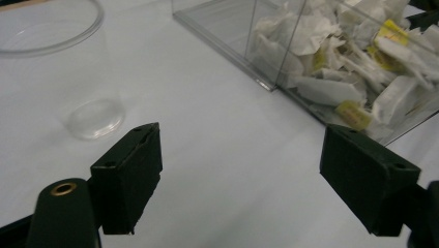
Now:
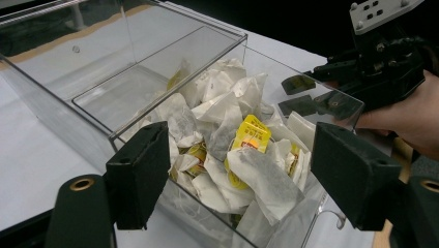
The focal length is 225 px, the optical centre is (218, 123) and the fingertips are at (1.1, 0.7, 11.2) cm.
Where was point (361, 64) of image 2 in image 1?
out of view
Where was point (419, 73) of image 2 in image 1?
out of view
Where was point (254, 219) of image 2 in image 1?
[399, 90]
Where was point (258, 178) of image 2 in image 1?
[412, 54]
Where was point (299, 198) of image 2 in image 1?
out of view
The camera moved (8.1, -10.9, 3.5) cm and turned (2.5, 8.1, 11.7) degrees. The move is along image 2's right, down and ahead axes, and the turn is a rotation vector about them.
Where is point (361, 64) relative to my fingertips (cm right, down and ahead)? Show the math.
Same point in image 1: out of view, so can't triangulate
Estimated depth ≈ 23.0 cm
Right of the camera ≈ 14.8 cm
Down from the camera ≈ -6.1 cm
From the fingertips = (right, down, depth) - fingertips = (14.8, -6.1, 23.0) - (1.1, 0.7, 11.2) = (13.7, -6.8, 11.8) cm
Is that point where the fingertips would close? no
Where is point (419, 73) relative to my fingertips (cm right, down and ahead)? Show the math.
Same point in image 1: out of view, so can't triangulate
Estimated depth ≈ 21.0 cm
Right of the camera ≈ 19.0 cm
Down from the camera ≈ -4.7 cm
From the fingertips = (right, down, depth) - fingertips = (19.0, -4.7, 21.0) - (1.1, 0.7, 11.2) = (17.9, -5.4, 9.8) cm
Is that point where the fingertips would close? no
